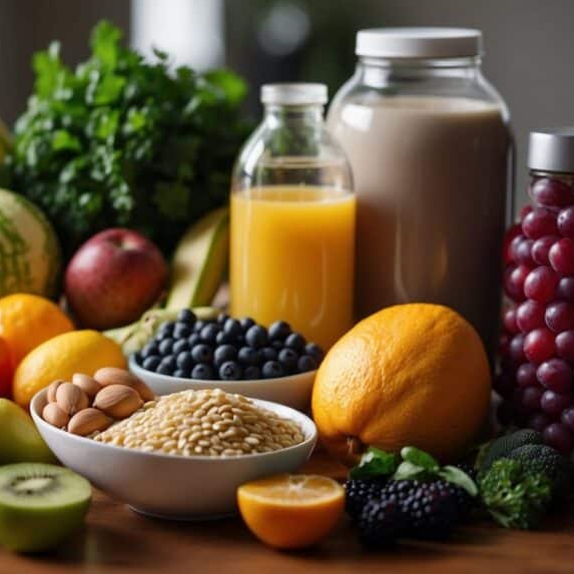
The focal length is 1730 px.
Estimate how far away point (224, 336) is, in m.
1.098
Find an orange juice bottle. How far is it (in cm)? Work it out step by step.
Position in the image: (294, 219)
Edge pixels: (288, 83), (309, 340)
Span in pixels = sqrt((309 - 288)^2 + (340 - 83)^2) = 258 px
Actual span: about 17.8 cm
Depth = focal length * actual span / span in pixels = 1730 * 17.8 / 258 = 119.4 cm
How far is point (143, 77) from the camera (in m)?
1.355
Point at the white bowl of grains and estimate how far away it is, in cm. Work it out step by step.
Position in the image: (185, 451)
Edge pixels: (60, 459), (315, 443)
Span in pixels = sqrt((315 - 60)^2 + (459 - 443)^2) = 256 px
Actual span: about 14.2 cm
Depth = focal length * actual span / span in pixels = 1730 * 14.2 / 256 = 96.0 cm
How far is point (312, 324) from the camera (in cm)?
120.4
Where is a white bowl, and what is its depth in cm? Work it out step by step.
Position in the image: (172, 472)
Edge pixels: (60, 461), (304, 463)
Span in pixels = sqrt((304 - 60)^2 + (463 - 461)^2) = 244 px
Actual span: about 13.5 cm
Depth = focal length * actual span / span in pixels = 1730 * 13.5 / 244 = 95.7 cm
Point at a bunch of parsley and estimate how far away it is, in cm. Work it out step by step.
Position in the image: (126, 142)
Edge pixels: (14, 148), (249, 129)
Span in pixels = sqrt((249 - 14)^2 + (148 - 129)^2) = 236 px
Actual span: about 18.5 cm
Depth = focal length * actual span / span in pixels = 1730 * 18.5 / 236 = 135.6 cm
